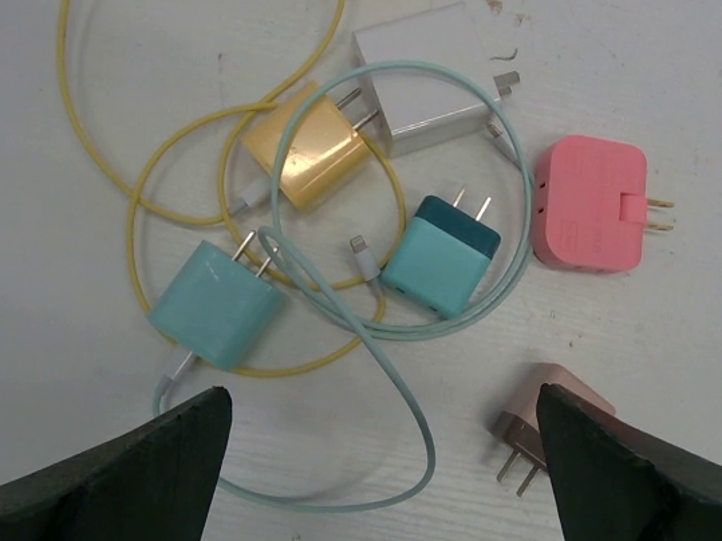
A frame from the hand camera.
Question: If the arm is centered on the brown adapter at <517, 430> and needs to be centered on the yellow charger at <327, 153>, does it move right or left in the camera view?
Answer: left

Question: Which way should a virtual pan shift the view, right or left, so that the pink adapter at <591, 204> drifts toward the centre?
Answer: right

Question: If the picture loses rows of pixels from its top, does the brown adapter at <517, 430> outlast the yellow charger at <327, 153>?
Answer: yes

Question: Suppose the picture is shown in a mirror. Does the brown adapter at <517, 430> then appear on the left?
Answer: yes

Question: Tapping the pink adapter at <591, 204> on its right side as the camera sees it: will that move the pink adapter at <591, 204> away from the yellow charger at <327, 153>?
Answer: no

